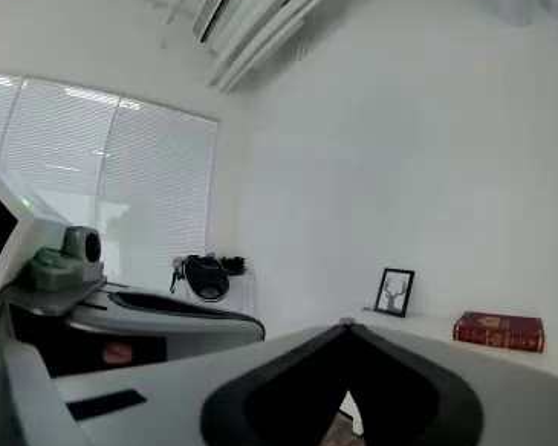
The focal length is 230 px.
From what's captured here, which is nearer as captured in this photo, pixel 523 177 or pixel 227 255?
pixel 523 177

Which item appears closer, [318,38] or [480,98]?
[480,98]

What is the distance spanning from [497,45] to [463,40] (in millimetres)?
168

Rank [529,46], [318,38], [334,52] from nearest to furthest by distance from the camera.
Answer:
[529,46] < [334,52] < [318,38]

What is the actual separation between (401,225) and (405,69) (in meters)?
0.808

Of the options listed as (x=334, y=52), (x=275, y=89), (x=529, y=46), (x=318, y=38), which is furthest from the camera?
(x=275, y=89)

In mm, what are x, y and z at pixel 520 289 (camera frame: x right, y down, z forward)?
(764, 239, 469)

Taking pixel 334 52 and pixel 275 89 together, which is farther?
pixel 275 89

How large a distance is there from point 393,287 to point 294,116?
1.525 meters

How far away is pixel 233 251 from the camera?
8.763ft

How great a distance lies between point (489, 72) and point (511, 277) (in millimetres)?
813

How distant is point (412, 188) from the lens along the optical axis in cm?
86.9

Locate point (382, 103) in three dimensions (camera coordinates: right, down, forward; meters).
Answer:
(0.510, -0.639, 1.028)

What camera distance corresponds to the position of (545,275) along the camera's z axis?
40.0 cm

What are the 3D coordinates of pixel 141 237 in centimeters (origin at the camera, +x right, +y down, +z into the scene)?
(-137.4, 14.5, 229.4)

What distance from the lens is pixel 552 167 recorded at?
382mm

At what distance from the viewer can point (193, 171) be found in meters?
2.555

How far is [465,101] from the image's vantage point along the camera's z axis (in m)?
0.648

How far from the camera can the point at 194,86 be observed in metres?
2.531

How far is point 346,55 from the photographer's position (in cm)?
130.8

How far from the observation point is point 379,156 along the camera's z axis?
103.2 cm

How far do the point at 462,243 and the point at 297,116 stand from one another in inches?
60.75

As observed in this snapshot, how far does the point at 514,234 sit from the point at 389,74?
1016 millimetres
